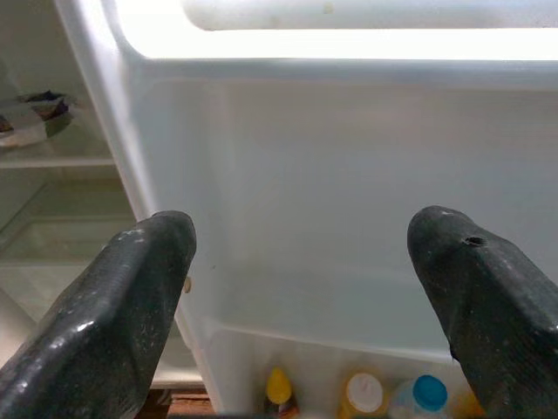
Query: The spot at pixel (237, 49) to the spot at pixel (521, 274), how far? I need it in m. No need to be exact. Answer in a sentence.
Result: It's about 0.12 meters.
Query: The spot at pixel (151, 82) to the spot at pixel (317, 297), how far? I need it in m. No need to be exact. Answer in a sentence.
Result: It's about 0.21 meters.
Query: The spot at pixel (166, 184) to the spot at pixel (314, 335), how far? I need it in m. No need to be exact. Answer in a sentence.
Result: It's about 0.16 meters.
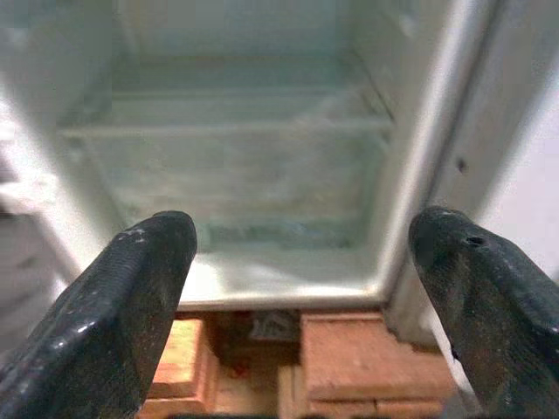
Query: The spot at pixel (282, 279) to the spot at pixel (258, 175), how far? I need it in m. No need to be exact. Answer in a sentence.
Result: It's about 0.16 meters.
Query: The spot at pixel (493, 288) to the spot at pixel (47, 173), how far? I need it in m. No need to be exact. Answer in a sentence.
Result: It's about 0.43 meters.
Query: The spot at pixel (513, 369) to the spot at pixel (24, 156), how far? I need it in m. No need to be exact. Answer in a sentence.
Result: It's about 0.42 meters.
